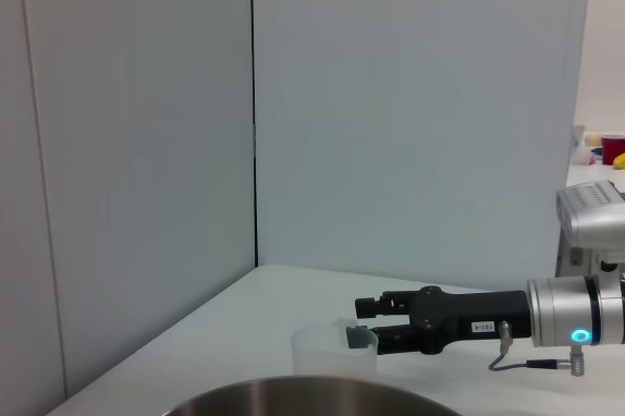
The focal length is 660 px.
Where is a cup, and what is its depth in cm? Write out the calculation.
Location: (333, 351)
Endpoints: (290, 344), (376, 350)
Apparent size = sqrt((376 - 290)^2 + (350 - 344)^2) = 86 px
True size: about 7.5 cm
Distance from the camera = focal length * true size / apparent size = 660 * 7.5 / 86 = 57.6 cm
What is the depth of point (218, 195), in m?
0.828
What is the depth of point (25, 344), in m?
0.561
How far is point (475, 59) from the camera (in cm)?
76.6
